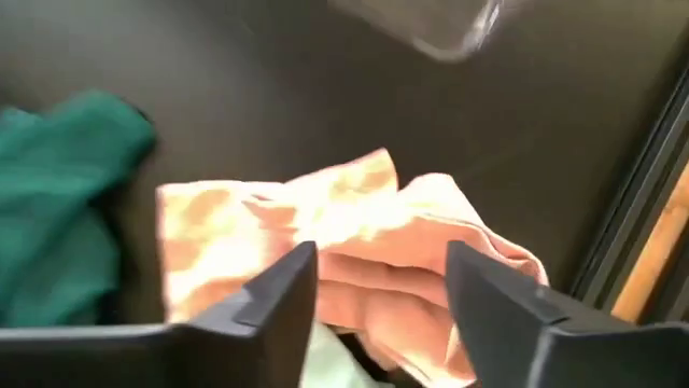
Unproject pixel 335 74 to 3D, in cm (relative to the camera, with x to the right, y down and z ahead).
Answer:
(-1.0, -8.2, 23.6)

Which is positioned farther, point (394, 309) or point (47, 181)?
point (47, 181)

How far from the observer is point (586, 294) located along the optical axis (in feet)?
0.77

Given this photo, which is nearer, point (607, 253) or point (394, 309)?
point (394, 309)

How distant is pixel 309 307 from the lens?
0.09 m

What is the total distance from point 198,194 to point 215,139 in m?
0.04

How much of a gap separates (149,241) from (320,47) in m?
0.17

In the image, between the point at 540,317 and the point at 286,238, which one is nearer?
the point at 540,317

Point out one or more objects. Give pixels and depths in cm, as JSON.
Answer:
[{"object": "pink towel", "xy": [322, 233], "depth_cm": 18.6}]

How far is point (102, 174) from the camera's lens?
225 mm

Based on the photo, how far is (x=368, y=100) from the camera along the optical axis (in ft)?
0.78

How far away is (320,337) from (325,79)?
0.16m

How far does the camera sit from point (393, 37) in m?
0.24

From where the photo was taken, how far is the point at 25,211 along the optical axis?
0.712 ft

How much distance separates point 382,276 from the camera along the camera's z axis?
18.2 cm

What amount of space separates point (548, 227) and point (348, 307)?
151mm

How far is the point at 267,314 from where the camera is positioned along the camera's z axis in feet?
0.20

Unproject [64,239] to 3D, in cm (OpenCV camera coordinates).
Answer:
(-18.5, 2.8, 22.3)
